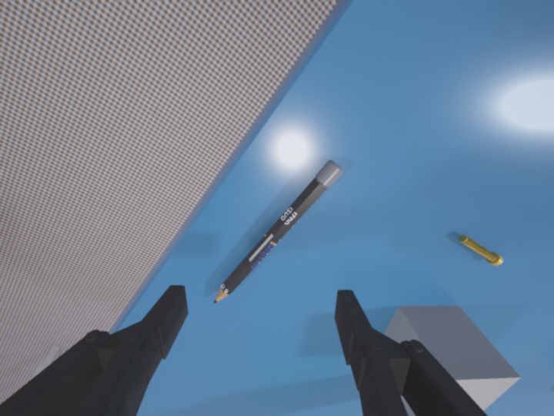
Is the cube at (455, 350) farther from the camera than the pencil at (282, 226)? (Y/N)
Y
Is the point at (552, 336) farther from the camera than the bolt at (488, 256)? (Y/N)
Y
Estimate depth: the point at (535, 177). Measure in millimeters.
The point at (535, 177) sits about 162 millimeters away.
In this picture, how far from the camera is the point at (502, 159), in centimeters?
Roughly 15.3 centimeters.
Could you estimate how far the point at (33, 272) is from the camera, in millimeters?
The camera is 1247 millimeters from the point at (33, 272).
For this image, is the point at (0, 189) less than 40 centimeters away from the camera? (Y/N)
N
